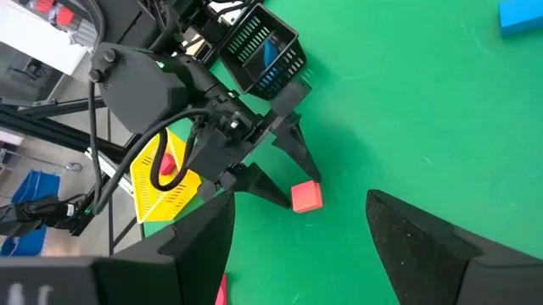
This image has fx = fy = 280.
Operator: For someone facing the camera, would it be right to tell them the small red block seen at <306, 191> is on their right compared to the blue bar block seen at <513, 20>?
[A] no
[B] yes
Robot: B
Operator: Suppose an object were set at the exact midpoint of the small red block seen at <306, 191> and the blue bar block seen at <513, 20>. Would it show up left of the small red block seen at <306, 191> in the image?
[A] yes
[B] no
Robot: B
